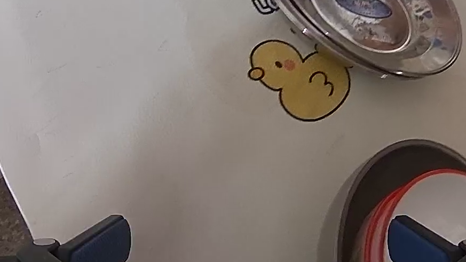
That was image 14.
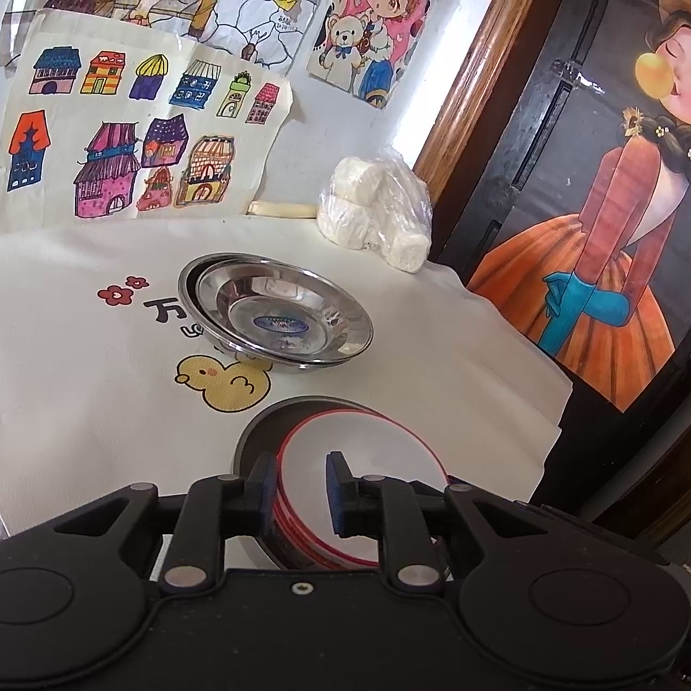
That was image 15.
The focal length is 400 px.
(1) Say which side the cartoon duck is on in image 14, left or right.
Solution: right
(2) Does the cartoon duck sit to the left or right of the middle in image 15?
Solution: left
